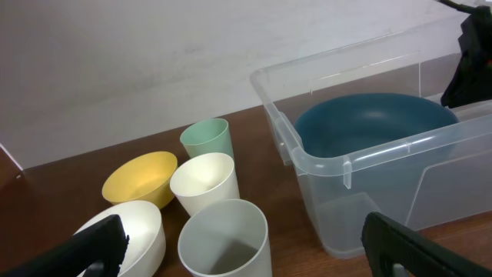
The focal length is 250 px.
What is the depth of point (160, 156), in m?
0.44
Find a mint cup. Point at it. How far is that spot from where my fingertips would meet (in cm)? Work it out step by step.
Where the fingertips would meet: pixel (244, 227), depth: about 9.5 cm
Mint cup: pixel (201, 135), depth: about 39.9 cm
Ahead = object depth - fingertip depth = 39.9 - 9.5 = 30.4 cm
Right of the fingertips: about -7.2 cm
Down from the fingertips: about -3.9 cm
Total distance = sqrt(ahead^2 + right^2 + down^2) = sqrt(30.4^2 + (-7.2)^2 + (-3.9)^2) = 31.5 cm
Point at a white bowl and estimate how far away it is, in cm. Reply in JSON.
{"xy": [139, 212], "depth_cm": 32.7}
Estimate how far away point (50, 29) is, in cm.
50.7
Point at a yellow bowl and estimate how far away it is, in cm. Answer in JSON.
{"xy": [137, 181], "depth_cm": 43.0}
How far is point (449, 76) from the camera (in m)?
0.44
